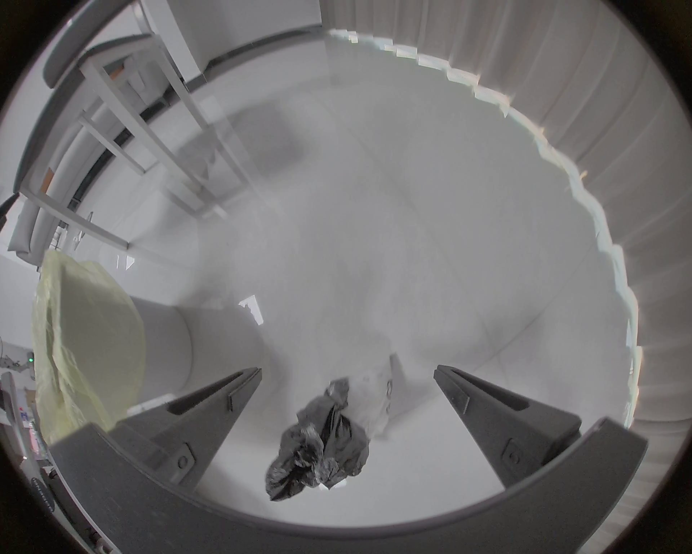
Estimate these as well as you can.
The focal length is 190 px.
Query: Please determine whether the surface at (x=207, y=130) is closer to the camera than the surface at (x=282, y=221).
[1] No
[2] Yes
Result: 1
Query: For the log: distance between the surface at (x=282, y=221) and the surface at (x=218, y=283)?
[1] 16.4 centimeters
[2] 30.9 centimeters
Result: 1
Query: Need depth of the surface at (x=218, y=283) from the camera.
[1] 62.6 centimeters
[2] 30.3 centimeters
[3] 129.5 centimeters
[4] 267.7 centimeters
Result: 2
Query: what is distance of the surface at (x=195, y=293) to the camera
[1] 53.8 centimeters
[2] 96.2 centimeters
[3] 30.1 centimeters
Result: 3
Query: Roughly how far is the surface at (x=412, y=383) from the surface at (x=195, y=293) in the actual scene?
[1] 73.7 centimeters
[2] 41.1 centimeters
[3] 131.9 centimeters
[4] 236.2 centimeters
Result: 2
Query: Find how much deeper the surface at (x=247, y=227) is than the surface at (x=412, y=383) in this image.
[1] 5.4 centimeters
[2] 19.9 centimeters
[3] 12.9 centimeters
[4] 8.4 centimeters
Result: 4
Query: How far back from the lens is the surface at (x=188, y=345)?
[1] 4.2 centimeters
[2] 7.7 centimeters
[3] 26.9 centimeters
[4] 14.4 centimeters
Result: 3
Query: Not the pixel distance, the real one: how far is the surface at (x=247, y=227) from the surface at (x=188, y=345)?
[1] 24.8 centimeters
[2] 47.7 centimeters
Result: 1
